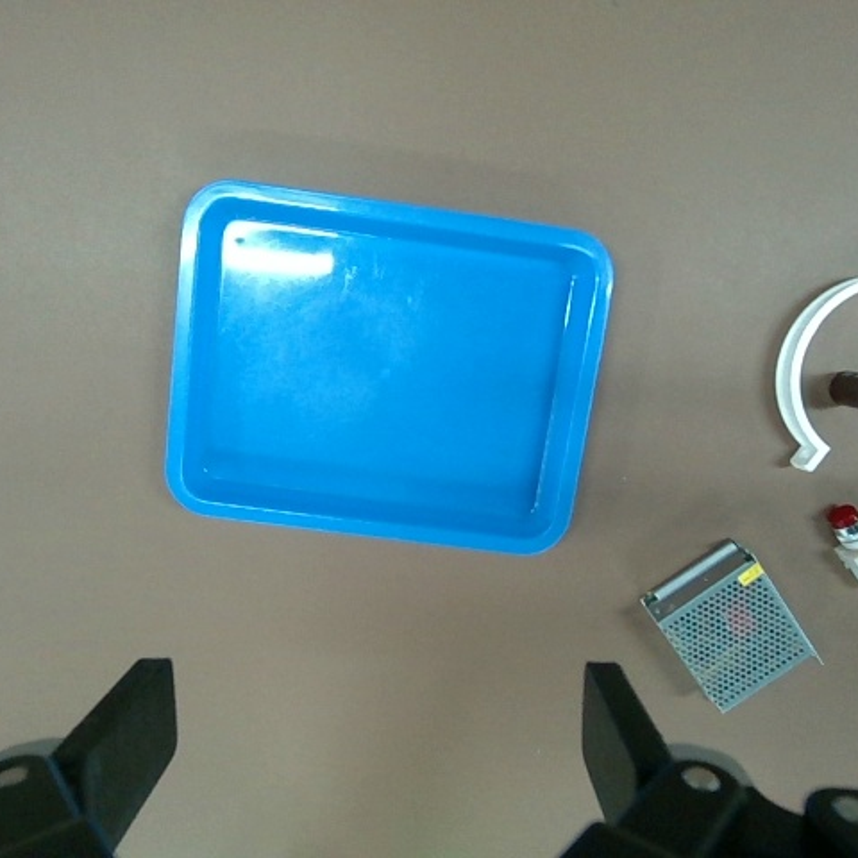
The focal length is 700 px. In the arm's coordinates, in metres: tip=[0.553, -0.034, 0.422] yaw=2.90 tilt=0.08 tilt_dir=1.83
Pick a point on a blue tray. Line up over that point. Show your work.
Blue tray: pixel (386, 361)
Going straight down, the gripper lands at: (391, 432)
Gap right in the image ≈ -0.001 m
Gap up in the image ≈ 0.059 m
Image right, in the arm's axes = (cos(yaw), sin(yaw)) = (cos(2.90), sin(2.90)) = (-0.971, 0.239)
Image up, in the arm's axes = (-sin(yaw), cos(yaw)) = (-0.239, -0.971)
Move = gap right · image right + gap up · image up = -0.001 · (-0.971, 0.239) + 0.059 · (-0.239, -0.971) = (-0.013, -0.058) m
Goal = tip + move = (0.553, -0.034) + (-0.013, -0.058) = (0.540, -0.092) m
Length of the move = √((-0.013)² + (-0.058)²) = 0.059 m
Lined up before the move (within 0.02 m)? 0.059 ≥ 0.02, so no
